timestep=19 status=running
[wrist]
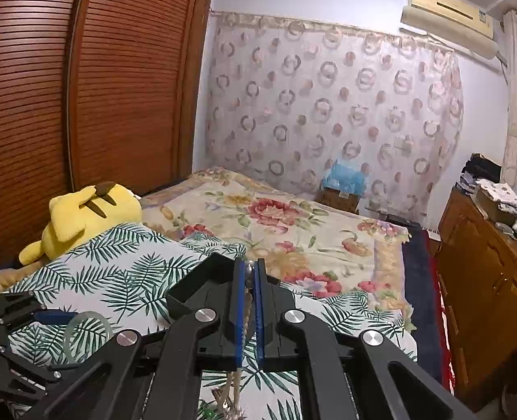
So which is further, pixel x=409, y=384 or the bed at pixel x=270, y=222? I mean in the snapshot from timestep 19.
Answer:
The bed at pixel x=270, y=222, I'd say.
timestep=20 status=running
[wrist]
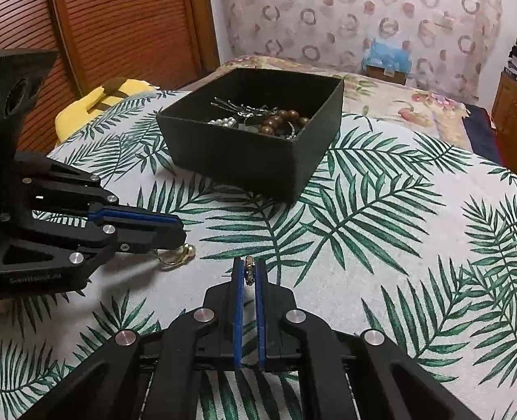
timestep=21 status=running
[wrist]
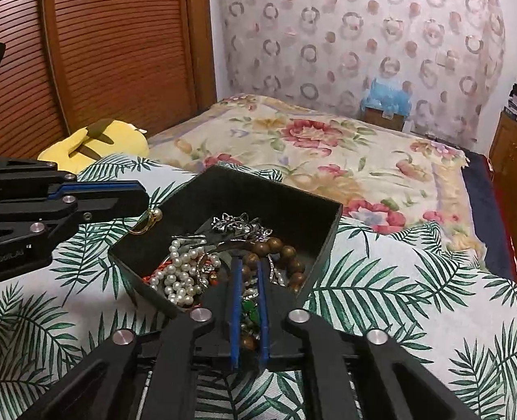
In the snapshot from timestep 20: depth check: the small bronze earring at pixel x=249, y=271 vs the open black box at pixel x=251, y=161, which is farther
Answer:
The open black box is the farther one.
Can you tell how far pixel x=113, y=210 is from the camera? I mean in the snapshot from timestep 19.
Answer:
About 0.75 metres.
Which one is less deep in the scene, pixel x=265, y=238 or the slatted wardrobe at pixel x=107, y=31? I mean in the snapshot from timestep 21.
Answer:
I'd say pixel x=265, y=238.
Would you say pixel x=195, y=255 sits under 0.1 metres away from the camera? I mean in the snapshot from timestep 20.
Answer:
no
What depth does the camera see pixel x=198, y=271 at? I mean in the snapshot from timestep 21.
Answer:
It's roughly 0.19 metres from the lens.
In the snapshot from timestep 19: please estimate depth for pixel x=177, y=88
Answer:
I'd say 1.25 metres.
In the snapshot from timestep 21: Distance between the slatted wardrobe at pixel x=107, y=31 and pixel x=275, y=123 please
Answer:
About 0.85 metres apart.
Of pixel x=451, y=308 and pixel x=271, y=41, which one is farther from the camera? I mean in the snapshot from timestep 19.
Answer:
pixel x=271, y=41
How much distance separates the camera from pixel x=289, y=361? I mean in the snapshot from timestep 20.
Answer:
It's 0.07 metres away.
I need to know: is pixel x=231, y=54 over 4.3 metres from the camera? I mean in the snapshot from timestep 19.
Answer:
no
